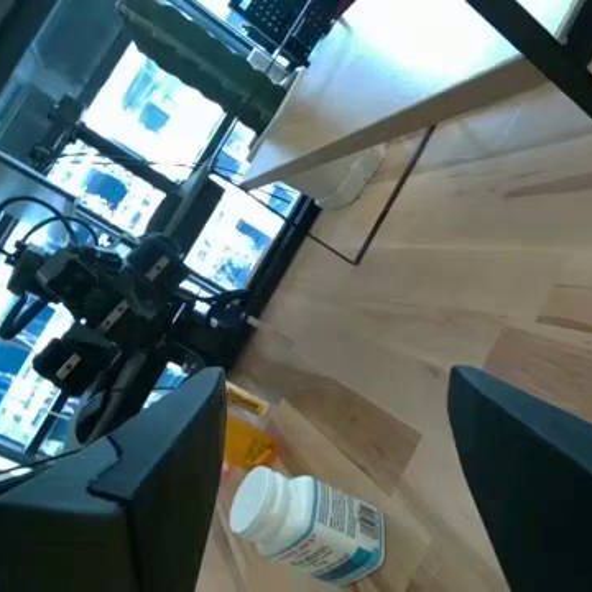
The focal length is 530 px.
- The white bottle near (311, 527) closer than 0.3 m to the fingertips?
A. No
B. Yes
- B.
